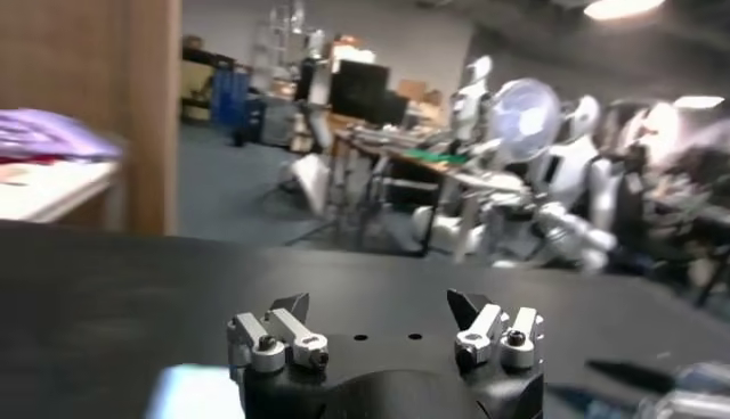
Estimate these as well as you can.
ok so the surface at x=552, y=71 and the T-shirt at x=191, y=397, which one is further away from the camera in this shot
surface at x=552, y=71
